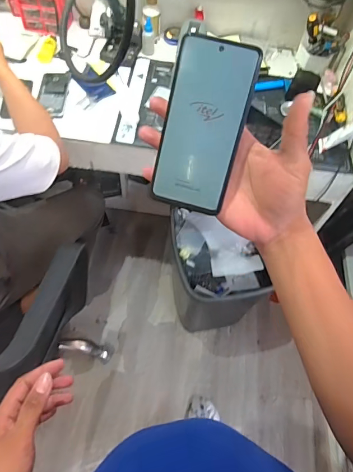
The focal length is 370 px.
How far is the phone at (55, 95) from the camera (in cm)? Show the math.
Edge pixels: (61, 73), (51, 117)
Real span parallel to the image plane ≈ 11.9 cm
Span in pixels = √((61 − 51)² + (117 − 73)²) = 45 px
Depth = focal length × real span / span in pixels = 370 × 11.9 / 45 = 97.8 cm
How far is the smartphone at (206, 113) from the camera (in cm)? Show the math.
Edge pixels: (224, 38), (185, 209)
Real span parallel to the image plane ≈ 16.6 cm
Span in pixels = √((224 − 185)² + (209 − 38)²) = 175 px
Depth = focal length × real span / span in pixels = 370 × 16.6 / 175 = 35.1 cm
